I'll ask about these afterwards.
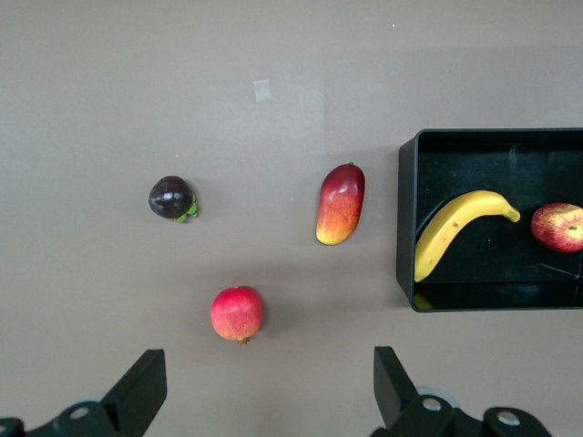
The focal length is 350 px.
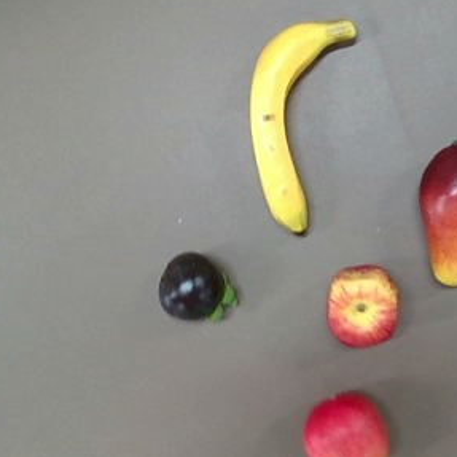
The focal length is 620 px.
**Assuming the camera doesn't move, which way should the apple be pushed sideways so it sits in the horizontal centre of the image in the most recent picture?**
left

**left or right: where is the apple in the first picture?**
right

